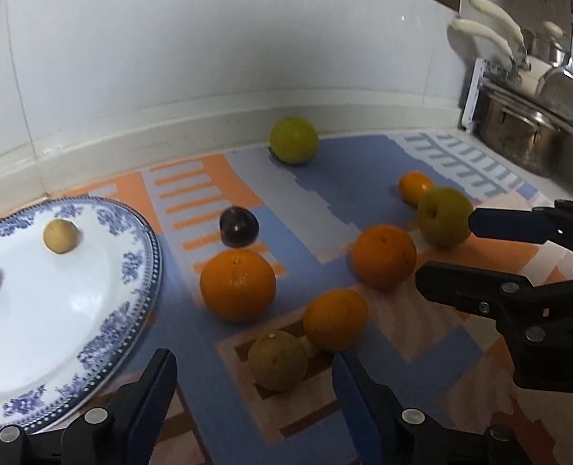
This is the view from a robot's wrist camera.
Does the surface at 408,199 or the surface at 339,347 sit farther from the camera?
Options: the surface at 408,199 | the surface at 339,347
the surface at 408,199
Q: distance between the surface at 461,165 and the surface at 408,199?
Options: 8 inches | 5 inches
8 inches
Need depth of the surface at 295,161 from the camera.
Options: 17 inches | 12 inches
12 inches
